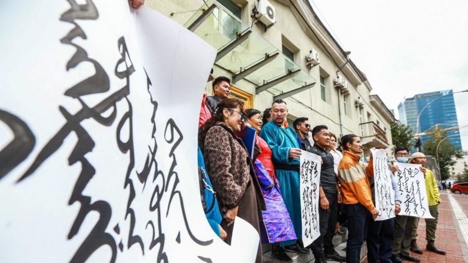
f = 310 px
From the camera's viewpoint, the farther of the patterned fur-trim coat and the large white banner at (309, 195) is the large white banner.
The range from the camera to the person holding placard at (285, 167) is 3.3 metres.
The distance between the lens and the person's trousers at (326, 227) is 3.5 metres.
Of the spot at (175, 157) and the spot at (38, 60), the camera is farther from the spot at (175, 157).
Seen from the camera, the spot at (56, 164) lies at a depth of 1.1 metres.
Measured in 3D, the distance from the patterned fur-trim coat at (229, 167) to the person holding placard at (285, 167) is 1.2 metres.
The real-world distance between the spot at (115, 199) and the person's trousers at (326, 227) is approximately 2.9 metres.
